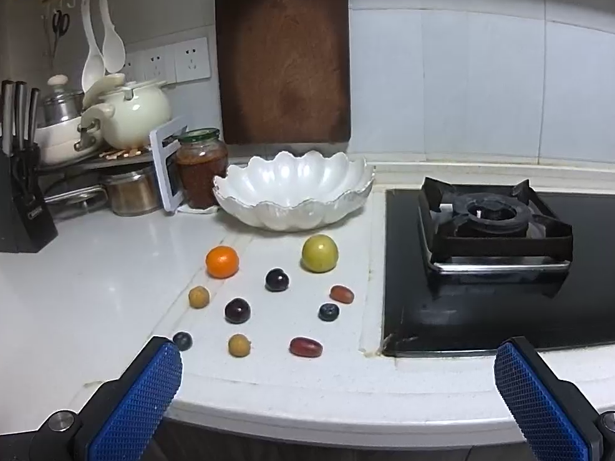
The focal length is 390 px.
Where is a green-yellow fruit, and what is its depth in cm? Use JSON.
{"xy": [319, 254], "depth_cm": 48.3}
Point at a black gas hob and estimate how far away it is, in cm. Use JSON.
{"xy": [570, 257], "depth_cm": 45.1}
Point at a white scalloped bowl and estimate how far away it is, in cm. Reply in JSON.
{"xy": [293, 188], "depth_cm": 75.3}
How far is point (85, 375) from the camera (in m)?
0.321
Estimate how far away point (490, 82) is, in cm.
68.9
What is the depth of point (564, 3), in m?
0.588
